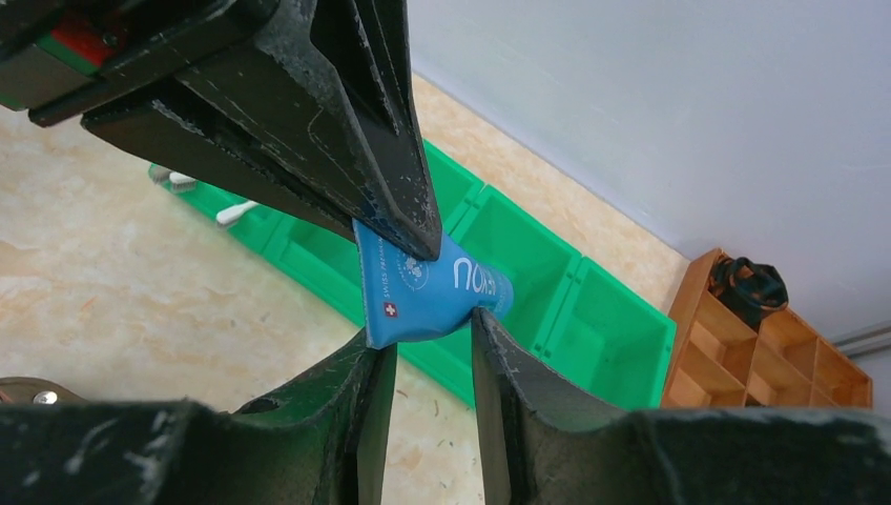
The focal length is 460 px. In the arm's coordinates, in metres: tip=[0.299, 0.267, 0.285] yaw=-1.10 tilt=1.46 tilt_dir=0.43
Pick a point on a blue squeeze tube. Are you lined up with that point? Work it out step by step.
Blue squeeze tube: at (421, 295)
Where the gripper would land if lowered vertically: (433, 318)
Offset right in the picture ≈ -0.010 m
Offset up in the picture ≈ -0.005 m, ignoring height (the point only appears above the landing spot because of the viewpoint)
Picture right, in the arm's axes = (cos(yaw), sin(yaw)) = (cos(-1.10), sin(-1.10)) = (0.454, -0.891)
Picture up, in the arm's axes = (-sin(yaw), cos(yaw)) = (0.891, 0.454)
Move = offset right · picture right + offset up · picture up = -0.010 · (0.454, -0.891) + (-0.005) · (0.891, 0.454) = (-0.009, 0.007) m
Goal = tip + move = (0.299, 0.267) + (-0.009, 0.007) = (0.290, 0.274) m
Length of the move = √((-0.009)² + 0.007²) = 0.011 m
Lined up (within 0.02 m)? 0.011 < 0.02, so yes
